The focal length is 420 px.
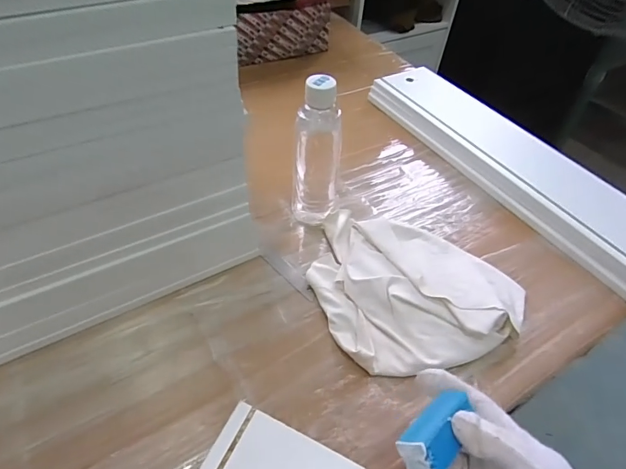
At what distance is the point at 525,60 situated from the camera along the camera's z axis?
128.6cm

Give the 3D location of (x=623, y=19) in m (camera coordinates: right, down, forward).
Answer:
(0.727, -0.505, 0.993)

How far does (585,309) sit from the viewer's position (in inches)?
19.23

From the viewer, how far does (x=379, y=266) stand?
1.573 feet

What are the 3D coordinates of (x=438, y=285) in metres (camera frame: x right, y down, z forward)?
(0.138, 0.056, 0.468)

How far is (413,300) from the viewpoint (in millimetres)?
449

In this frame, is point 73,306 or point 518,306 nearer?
point 73,306

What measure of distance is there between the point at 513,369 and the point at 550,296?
122 mm

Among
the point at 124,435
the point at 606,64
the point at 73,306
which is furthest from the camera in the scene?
the point at 606,64

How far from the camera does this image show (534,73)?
127.9 centimetres

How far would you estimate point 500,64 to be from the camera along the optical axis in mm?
1358

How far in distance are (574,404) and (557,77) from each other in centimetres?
92.4

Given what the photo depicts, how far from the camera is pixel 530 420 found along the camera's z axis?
1.195 meters

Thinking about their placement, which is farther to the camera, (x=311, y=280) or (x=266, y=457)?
(x=311, y=280)

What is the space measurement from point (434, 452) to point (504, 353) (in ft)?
0.637

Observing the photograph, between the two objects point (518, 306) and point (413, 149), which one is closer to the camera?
point (518, 306)

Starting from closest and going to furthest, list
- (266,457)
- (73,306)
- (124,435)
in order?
(266,457)
(124,435)
(73,306)

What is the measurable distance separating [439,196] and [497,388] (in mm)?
281

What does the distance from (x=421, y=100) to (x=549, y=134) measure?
816mm

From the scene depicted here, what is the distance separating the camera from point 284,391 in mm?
415

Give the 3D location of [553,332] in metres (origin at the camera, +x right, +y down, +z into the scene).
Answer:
(0.267, 0.108, 0.471)

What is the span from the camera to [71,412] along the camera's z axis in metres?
0.389

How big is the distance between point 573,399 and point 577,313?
887 millimetres
